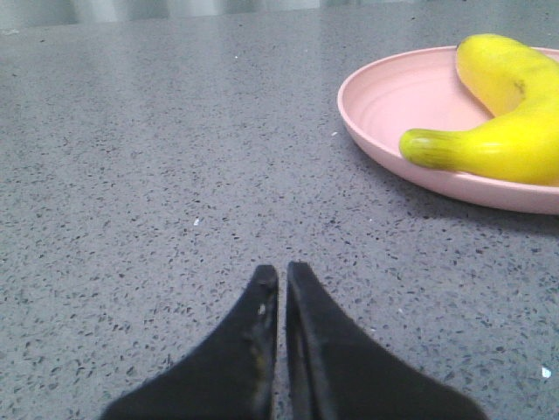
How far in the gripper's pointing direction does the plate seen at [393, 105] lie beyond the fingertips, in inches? Estimated 8.4 inches.
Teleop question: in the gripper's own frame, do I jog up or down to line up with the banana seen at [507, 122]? The gripper should go up.
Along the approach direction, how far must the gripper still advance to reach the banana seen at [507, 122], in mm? 94 millimetres ahead.
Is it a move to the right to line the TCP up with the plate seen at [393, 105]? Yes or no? yes
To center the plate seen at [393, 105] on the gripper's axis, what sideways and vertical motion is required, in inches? You'd move 3.3 inches right and 0.9 inches up.
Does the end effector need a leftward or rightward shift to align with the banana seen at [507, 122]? The answer is right.
